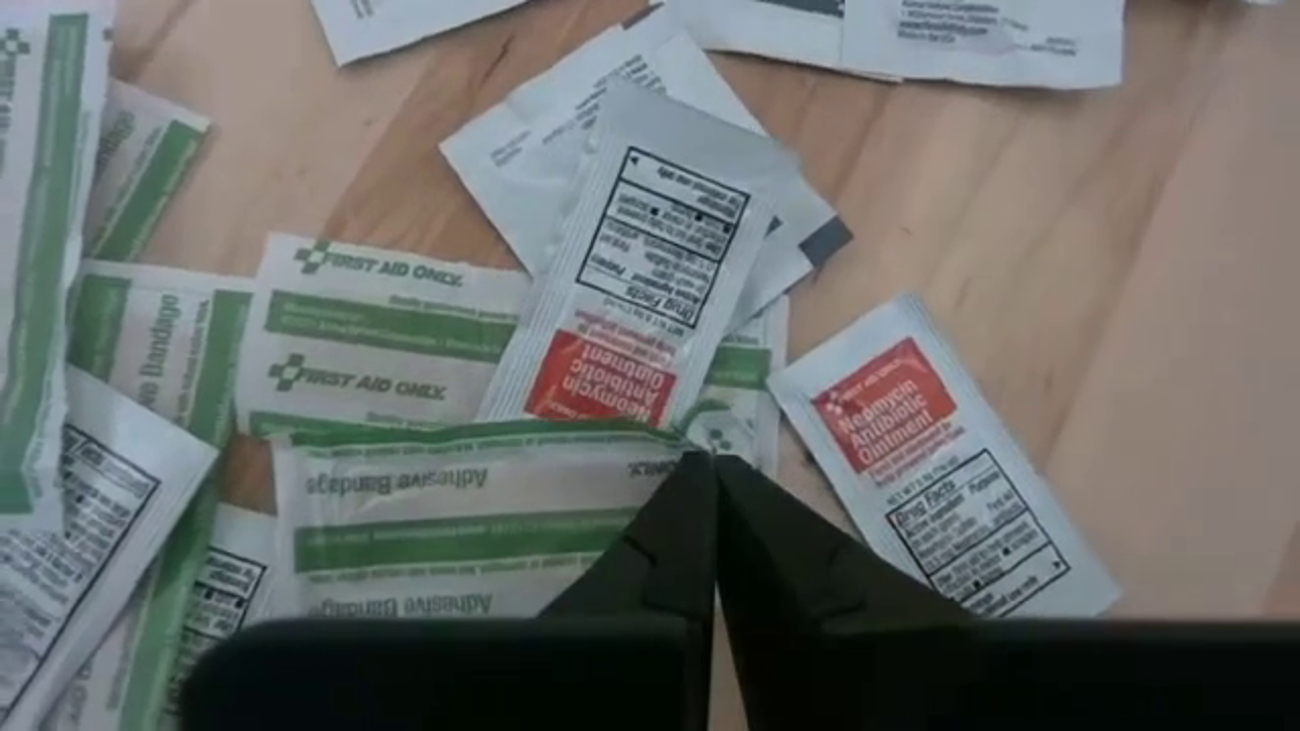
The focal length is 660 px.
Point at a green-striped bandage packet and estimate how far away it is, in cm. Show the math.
Location: (151, 130)
Edge pixels: (97, 256), (161, 100)
Apparent size = √((161 - 97)² + (256 - 100)²) = 169 px
True size ≈ 2.9 cm
Distance from the camera = focal length × true size / apparent size = 660 × 2.9 / 169 = 11.3 cm
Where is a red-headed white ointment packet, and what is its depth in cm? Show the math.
Location: (683, 183)
Edge pixels: (590, 417), (709, 116)
Apparent size = √((709 - 590)² + (417 - 116)²) = 324 px
True size ≈ 5.7 cm
Distance from the camera = focal length × true size / apparent size = 660 × 5.7 / 324 = 11.6 cm
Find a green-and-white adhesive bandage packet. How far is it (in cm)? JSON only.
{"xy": [449, 524], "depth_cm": 10.7}
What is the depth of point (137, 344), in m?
0.109
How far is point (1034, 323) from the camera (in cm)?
11.6
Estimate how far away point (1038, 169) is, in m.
0.120
